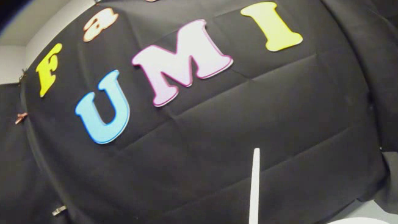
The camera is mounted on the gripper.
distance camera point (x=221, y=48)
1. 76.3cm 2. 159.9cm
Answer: 1.
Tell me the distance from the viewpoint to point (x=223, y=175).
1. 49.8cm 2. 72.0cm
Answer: 2.
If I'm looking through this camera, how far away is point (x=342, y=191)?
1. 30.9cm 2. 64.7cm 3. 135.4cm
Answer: 2.
